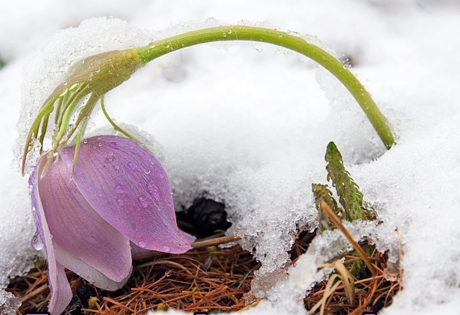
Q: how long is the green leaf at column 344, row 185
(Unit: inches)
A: 0.8 inches.
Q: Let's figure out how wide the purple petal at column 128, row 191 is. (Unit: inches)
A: 0.8 inches.
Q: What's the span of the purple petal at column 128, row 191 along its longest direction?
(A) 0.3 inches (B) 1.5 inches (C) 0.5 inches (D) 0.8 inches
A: B
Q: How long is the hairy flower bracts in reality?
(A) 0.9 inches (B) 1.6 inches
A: B
